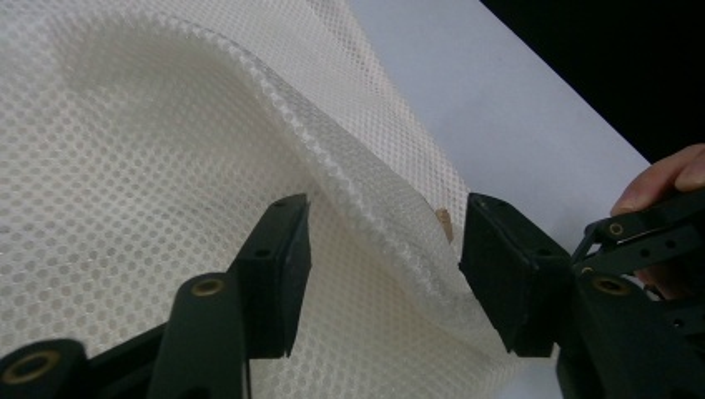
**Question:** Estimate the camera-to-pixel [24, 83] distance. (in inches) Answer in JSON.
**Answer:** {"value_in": 4.4}

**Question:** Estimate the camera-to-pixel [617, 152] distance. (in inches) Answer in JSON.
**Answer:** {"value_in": 14.5}

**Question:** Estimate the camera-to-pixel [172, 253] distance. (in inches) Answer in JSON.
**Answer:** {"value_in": 4.8}

